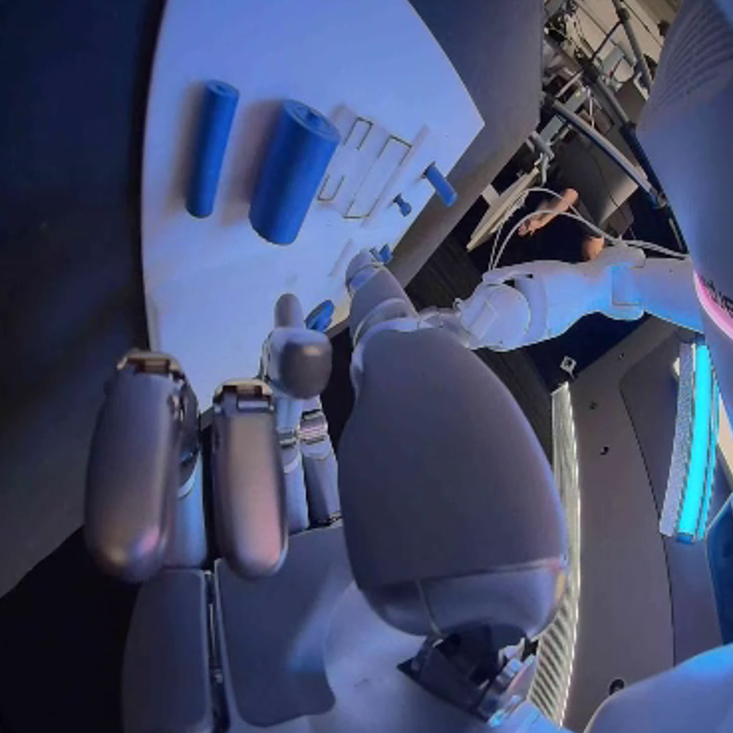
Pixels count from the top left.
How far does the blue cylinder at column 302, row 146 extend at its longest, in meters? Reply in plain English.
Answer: Based on the photo, the length of the blue cylinder at column 302, row 146 is estimated at 0.06 m.
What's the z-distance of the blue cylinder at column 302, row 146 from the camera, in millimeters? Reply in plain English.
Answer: The camera is separated from the blue cylinder at column 302, row 146 by 110 mm.
